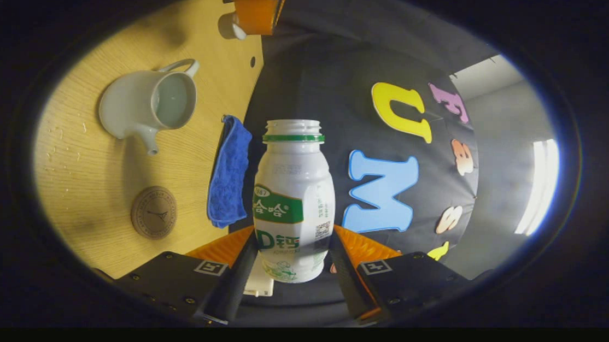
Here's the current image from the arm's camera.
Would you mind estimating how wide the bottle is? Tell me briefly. The bottle: about 2.1 inches.
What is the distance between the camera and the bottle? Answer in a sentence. Its depth is about 4.0 inches.
